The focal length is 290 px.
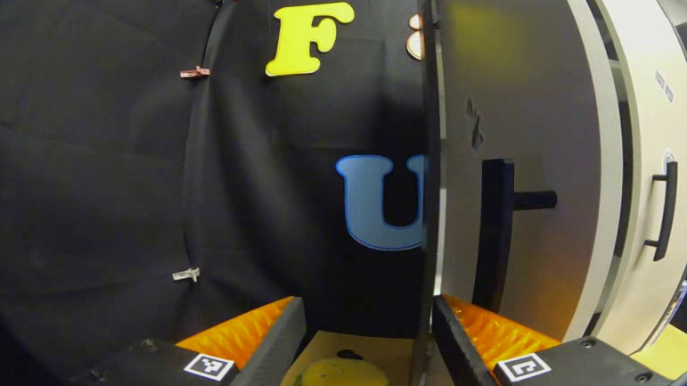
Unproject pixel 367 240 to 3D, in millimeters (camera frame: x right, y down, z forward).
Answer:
(75, 173, 897)

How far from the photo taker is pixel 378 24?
80.7 cm

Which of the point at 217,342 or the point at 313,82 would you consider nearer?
the point at 217,342

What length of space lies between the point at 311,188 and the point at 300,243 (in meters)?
0.213

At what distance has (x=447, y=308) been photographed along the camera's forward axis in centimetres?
12.8

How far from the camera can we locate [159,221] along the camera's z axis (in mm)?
732

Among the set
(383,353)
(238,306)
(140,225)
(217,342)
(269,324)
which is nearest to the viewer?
(217,342)

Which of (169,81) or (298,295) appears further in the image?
(298,295)

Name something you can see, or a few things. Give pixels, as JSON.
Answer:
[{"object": "round yellow coaster", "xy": [344, 381]}]

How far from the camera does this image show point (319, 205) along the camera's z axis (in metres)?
0.905

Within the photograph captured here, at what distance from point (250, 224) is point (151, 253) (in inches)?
14.06

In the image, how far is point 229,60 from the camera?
33.54 inches

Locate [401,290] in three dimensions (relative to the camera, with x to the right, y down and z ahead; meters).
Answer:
(0.186, 0.376, 0.897)

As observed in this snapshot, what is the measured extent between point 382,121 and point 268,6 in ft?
2.271

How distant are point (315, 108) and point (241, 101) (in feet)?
0.862

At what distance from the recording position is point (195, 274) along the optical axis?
33.57 inches

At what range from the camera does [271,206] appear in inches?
35.99

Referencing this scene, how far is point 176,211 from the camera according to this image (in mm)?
803
